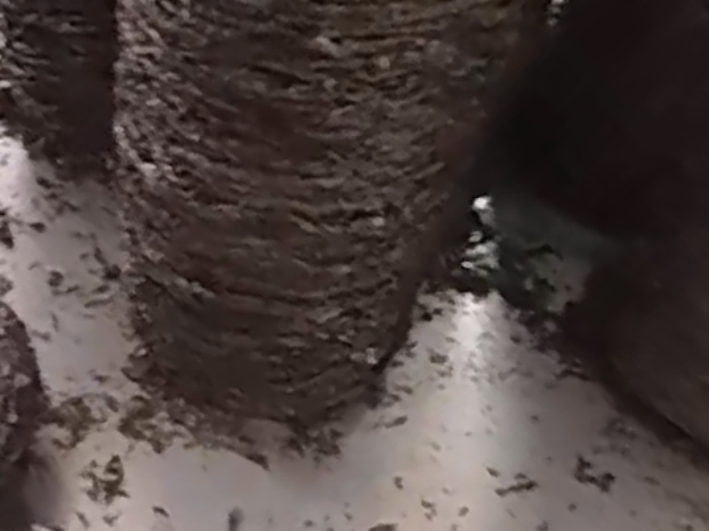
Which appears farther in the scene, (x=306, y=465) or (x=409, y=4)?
(x=306, y=465)

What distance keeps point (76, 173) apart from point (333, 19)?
39.7 centimetres

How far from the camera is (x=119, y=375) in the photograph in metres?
0.615

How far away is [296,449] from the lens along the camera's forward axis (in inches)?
23.43

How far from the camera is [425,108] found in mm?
461

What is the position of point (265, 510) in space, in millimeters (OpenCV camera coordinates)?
(-54, 147, 563)

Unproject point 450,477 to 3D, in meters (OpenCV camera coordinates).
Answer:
(0.059, 0.133, 0.601)

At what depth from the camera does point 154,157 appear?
496 millimetres

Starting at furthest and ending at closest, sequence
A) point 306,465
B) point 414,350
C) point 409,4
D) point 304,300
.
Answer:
point 414,350
point 306,465
point 304,300
point 409,4

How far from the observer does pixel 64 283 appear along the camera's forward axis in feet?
2.183

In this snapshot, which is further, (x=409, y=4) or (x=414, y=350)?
(x=414, y=350)

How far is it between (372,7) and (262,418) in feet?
0.952

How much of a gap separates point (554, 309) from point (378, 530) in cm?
22.7

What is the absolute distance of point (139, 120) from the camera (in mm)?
502

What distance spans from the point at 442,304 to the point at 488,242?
71 millimetres

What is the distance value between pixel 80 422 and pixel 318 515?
16.4cm

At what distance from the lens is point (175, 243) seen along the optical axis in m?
0.521

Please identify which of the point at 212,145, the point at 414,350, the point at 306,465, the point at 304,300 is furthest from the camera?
the point at 414,350

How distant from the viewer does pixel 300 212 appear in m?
0.483

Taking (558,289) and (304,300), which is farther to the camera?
(558,289)

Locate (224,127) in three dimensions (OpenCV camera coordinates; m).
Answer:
(-0.063, -0.067, 0.460)

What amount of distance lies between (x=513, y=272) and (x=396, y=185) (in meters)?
0.253

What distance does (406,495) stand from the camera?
0.587m
